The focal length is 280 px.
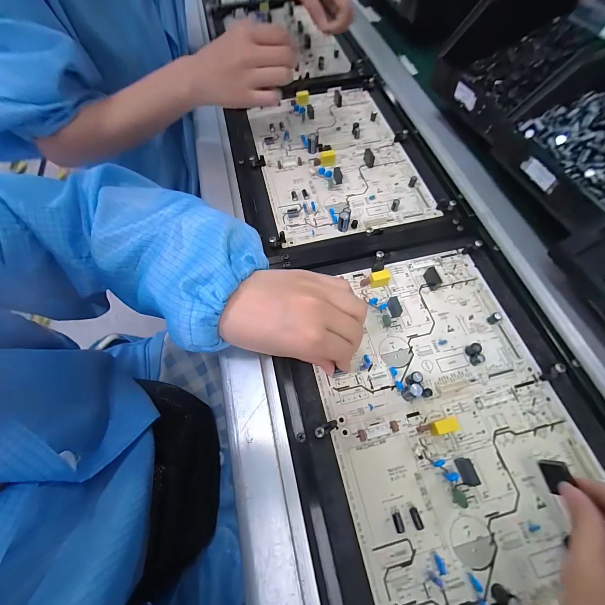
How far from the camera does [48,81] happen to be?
0.311 metres

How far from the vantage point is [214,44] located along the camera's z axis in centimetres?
30.7

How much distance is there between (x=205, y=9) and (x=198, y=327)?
73.8cm

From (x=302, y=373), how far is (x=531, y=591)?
0.214 metres

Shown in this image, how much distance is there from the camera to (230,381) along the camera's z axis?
0.814 feet

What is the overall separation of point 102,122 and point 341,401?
17.89 inches

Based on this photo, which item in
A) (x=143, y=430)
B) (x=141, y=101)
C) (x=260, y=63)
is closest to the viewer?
(x=143, y=430)

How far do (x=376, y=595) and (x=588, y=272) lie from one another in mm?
308

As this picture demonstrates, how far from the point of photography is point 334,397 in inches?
9.84

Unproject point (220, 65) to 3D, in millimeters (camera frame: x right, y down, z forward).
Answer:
(-91, -261, 310)

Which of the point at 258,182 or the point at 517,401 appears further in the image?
the point at 258,182

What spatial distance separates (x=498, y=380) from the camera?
9.98 inches

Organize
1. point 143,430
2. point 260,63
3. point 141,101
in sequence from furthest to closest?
point 141,101
point 260,63
point 143,430

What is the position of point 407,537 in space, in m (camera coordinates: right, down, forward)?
(0.076, 0.170, 0.204)

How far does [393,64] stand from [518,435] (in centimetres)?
60.0

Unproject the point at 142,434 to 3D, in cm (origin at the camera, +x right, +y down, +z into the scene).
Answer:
(-15.9, 13.2, 27.9)

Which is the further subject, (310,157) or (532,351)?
(310,157)

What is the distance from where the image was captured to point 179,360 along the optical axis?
44.2cm

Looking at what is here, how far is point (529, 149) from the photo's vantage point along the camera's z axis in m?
0.286

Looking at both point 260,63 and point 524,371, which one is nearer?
point 524,371

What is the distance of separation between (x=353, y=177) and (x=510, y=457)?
13.47 inches

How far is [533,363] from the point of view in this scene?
0.260 metres

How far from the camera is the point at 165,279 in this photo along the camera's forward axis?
0.211 metres
